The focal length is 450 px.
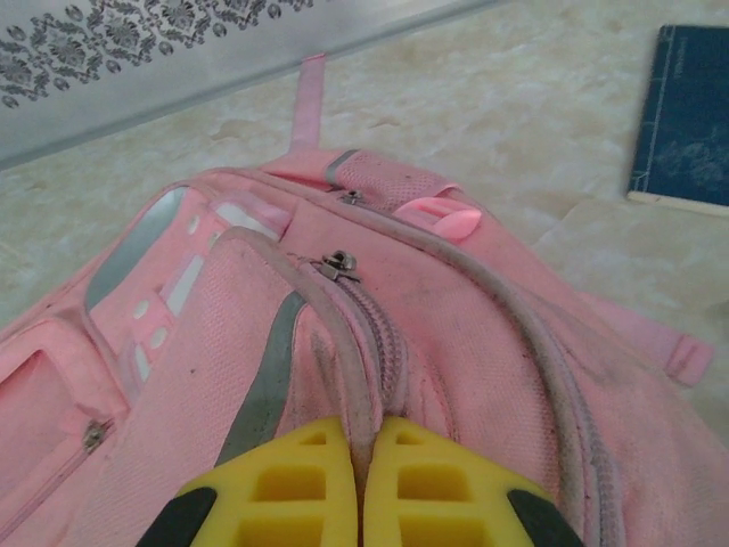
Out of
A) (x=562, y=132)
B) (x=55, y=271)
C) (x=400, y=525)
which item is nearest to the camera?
(x=400, y=525)

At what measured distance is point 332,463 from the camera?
71 mm

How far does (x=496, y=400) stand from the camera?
98 mm

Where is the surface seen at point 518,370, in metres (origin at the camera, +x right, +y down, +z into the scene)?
(0.036, 0.021, 0.100)

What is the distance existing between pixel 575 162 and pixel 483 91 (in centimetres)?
11.0

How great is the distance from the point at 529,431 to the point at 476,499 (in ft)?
0.119

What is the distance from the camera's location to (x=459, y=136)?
37.6 cm

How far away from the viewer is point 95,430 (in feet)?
0.796

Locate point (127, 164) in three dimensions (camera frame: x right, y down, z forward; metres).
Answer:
(-0.233, -0.114, 0.450)

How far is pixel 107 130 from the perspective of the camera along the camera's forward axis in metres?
0.490

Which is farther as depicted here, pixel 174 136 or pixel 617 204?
pixel 174 136

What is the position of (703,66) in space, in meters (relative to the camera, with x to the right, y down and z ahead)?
(0.272, -0.165, 0.348)

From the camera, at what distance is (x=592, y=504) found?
0.084m

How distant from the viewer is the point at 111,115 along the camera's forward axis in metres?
0.500

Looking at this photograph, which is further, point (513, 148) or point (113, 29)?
point (113, 29)

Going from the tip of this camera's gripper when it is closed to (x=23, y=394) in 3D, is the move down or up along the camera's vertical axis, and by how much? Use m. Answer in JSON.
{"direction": "down", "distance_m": 0.038}

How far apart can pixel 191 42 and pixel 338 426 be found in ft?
1.610

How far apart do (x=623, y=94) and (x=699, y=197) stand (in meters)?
0.118

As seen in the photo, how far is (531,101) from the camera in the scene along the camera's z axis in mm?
379

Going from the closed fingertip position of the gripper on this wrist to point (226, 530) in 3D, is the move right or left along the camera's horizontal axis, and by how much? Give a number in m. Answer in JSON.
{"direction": "left", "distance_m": 0.017}

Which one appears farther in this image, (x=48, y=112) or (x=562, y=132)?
(x=48, y=112)

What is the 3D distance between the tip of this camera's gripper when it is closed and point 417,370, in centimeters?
1.9

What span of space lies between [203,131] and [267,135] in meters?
0.073

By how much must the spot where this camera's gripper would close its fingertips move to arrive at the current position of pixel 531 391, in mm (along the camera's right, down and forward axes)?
(37, -10, 2)

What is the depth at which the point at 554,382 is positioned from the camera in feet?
0.311

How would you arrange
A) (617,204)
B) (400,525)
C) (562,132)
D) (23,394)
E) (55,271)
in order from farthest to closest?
(55,271), (562,132), (617,204), (23,394), (400,525)

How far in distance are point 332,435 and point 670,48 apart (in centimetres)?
44.5
